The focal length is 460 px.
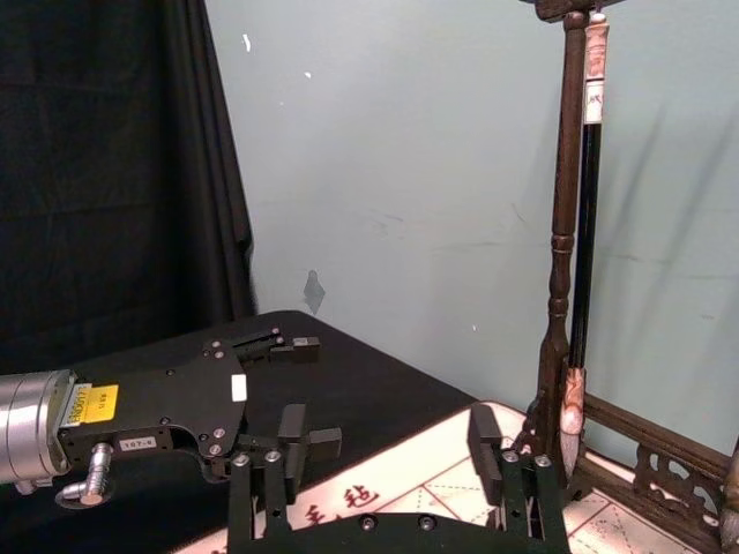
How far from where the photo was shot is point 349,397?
501mm

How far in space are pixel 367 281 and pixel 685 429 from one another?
0.387m

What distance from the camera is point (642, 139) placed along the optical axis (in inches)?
12.55

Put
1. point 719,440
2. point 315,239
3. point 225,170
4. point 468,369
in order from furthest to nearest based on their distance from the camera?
1. point 225,170
2. point 315,239
3. point 468,369
4. point 719,440

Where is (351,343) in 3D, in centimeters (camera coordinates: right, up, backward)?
(-2.1, -9.2, -63.7)

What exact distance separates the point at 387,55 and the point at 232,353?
0.378 meters

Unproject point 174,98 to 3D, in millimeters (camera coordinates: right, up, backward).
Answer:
(-349, 326, -822)

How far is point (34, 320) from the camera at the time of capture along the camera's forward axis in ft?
2.368

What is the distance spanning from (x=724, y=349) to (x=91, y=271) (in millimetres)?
854

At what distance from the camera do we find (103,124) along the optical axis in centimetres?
75.7

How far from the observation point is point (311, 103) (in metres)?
0.640

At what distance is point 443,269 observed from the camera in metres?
0.502

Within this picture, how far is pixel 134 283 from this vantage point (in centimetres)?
82.4

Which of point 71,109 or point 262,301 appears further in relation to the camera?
point 262,301

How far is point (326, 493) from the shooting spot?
36.4 centimetres

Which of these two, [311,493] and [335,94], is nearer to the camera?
[311,493]

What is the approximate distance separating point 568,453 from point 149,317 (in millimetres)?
783
